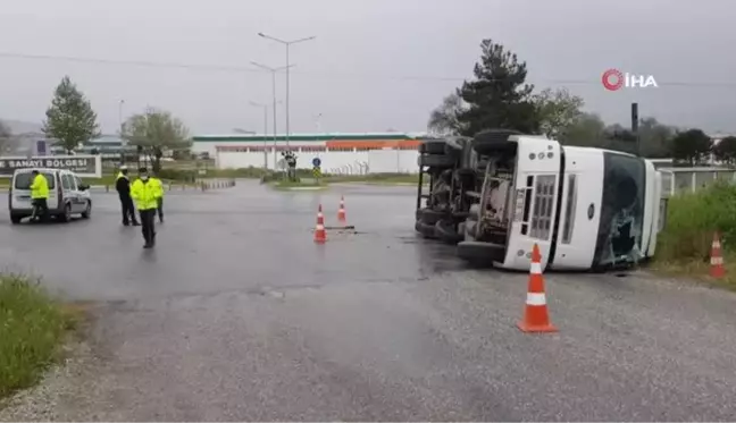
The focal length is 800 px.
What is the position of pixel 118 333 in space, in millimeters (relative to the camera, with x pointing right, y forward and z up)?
(-2531, 8141, -1245)

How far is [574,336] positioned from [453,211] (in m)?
9.13

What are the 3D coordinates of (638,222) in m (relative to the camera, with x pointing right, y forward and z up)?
(4.30, 12.73, -0.18)

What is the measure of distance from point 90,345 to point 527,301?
4.31m

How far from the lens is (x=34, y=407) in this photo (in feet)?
18.1

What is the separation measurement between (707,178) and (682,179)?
746mm

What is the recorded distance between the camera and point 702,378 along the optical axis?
20.4ft

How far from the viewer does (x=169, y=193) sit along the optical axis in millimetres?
48875

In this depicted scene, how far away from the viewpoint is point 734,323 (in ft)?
28.0

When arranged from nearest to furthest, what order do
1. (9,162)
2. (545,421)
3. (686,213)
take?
(545,421)
(686,213)
(9,162)

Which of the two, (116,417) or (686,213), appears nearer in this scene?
(116,417)

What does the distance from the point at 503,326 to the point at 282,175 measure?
70.7 metres

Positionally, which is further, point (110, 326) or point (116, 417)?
point (110, 326)

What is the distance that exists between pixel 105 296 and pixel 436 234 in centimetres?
848

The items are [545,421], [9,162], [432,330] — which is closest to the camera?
[545,421]

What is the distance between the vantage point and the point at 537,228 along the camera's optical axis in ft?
39.8

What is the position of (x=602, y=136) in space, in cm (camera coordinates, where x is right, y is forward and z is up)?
(1059, 3622, 339)

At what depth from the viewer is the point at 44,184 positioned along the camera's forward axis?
22.7m

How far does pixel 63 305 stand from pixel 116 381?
3.55m

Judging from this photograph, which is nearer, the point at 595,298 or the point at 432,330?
the point at 432,330

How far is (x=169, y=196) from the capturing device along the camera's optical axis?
42656mm

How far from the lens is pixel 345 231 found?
2020 centimetres

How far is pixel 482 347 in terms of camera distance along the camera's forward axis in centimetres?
725
